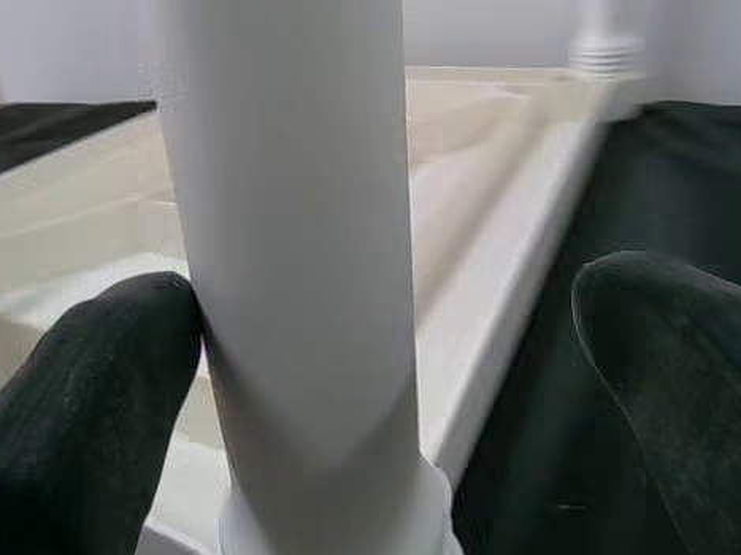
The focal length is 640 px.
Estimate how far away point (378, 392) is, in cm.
8.8
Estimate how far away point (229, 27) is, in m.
0.072
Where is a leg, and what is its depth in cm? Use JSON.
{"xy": [295, 176], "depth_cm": 7.7}
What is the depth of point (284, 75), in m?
0.074
